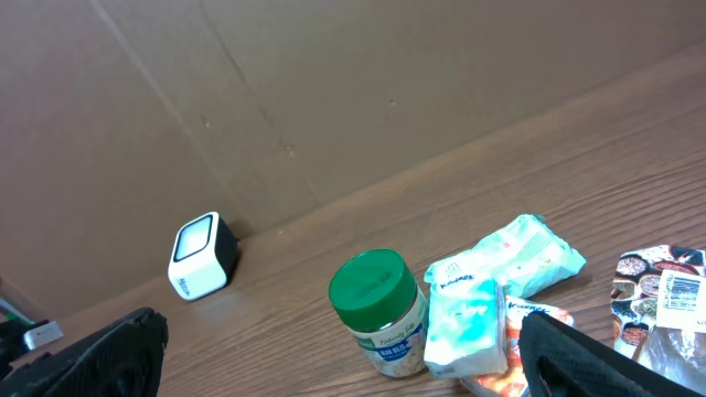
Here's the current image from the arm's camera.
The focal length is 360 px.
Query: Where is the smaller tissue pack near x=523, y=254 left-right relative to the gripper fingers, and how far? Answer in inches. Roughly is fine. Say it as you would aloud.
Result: Six inches right
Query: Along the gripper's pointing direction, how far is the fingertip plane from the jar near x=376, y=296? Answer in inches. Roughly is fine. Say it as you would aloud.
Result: Five inches
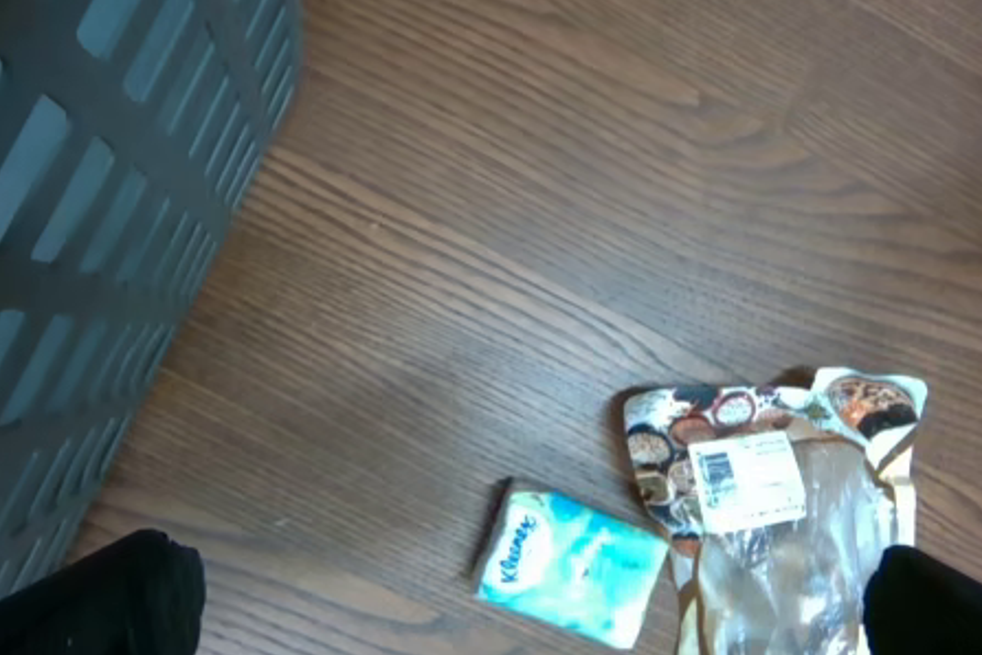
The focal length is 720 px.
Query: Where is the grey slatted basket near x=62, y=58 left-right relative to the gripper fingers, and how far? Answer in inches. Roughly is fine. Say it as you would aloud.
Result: Three inches left
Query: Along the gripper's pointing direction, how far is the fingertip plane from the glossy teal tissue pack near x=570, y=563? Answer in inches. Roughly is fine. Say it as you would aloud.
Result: Six inches
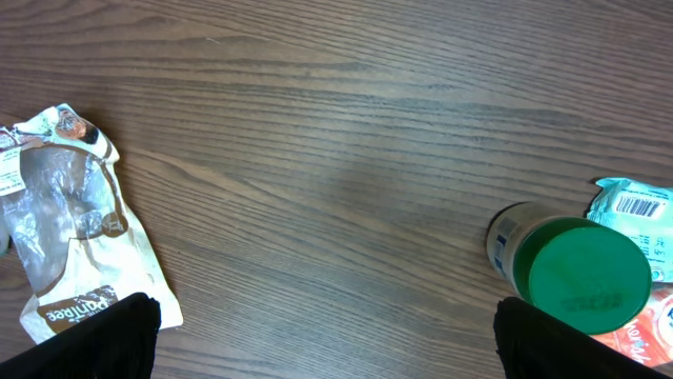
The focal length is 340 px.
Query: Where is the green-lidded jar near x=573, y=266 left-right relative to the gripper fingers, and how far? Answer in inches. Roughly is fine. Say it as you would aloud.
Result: Five inches right
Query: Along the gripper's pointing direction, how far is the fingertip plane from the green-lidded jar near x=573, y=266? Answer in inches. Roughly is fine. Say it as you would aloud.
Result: Three inches
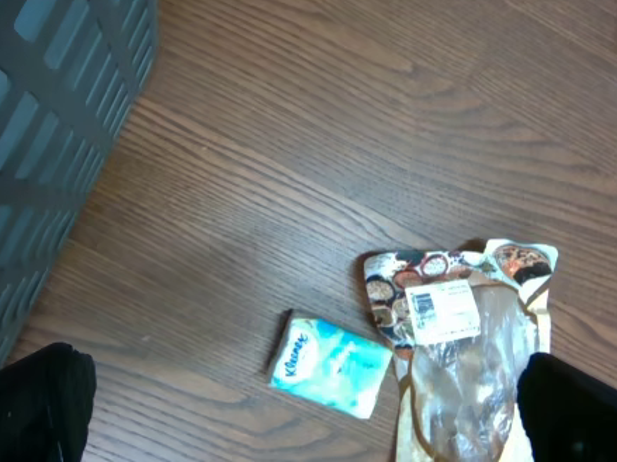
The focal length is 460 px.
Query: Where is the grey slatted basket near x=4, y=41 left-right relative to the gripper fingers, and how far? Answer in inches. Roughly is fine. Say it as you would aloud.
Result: Three inches left
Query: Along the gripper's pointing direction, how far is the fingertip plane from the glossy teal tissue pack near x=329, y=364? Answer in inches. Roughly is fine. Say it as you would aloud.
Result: Six inches
